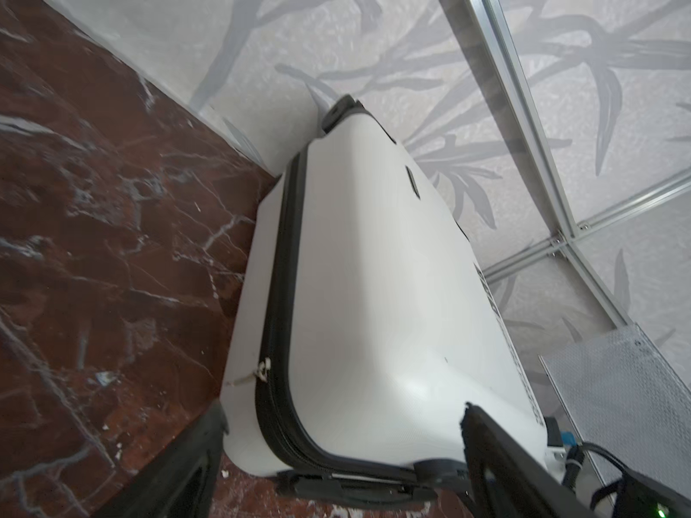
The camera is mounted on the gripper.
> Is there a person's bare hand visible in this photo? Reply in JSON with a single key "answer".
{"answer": "no"}
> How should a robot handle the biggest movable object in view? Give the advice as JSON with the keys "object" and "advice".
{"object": "white suitcase", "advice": "Grip it by a handle rather than the smooth shell, and keep it steady so it doesn't tip or get scratched."}
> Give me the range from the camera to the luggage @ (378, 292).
19.3 centimetres
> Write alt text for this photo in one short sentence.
A white hard-shell suitcase with dark trim on a reddish-brown marbled floor, beside a wall with a grey leaf pattern.
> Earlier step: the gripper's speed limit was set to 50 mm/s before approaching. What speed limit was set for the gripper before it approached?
50 mm/s
